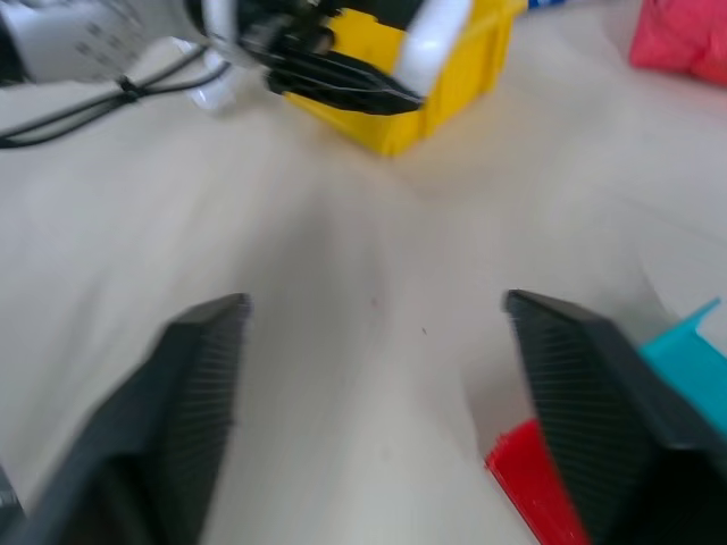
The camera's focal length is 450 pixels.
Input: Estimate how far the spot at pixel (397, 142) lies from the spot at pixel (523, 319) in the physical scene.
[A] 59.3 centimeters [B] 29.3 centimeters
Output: [B]
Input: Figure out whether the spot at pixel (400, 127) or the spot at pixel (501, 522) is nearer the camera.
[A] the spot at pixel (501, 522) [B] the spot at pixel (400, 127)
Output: [A]
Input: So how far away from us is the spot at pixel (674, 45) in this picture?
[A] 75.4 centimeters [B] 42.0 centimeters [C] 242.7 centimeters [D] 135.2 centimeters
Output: [B]
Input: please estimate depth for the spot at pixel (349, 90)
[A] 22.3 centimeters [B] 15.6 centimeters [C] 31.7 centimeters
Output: [A]
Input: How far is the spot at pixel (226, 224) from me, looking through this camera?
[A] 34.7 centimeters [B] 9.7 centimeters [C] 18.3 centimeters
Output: [A]
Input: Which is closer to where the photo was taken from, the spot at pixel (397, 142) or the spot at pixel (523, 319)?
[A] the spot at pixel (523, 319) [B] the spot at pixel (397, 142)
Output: [A]
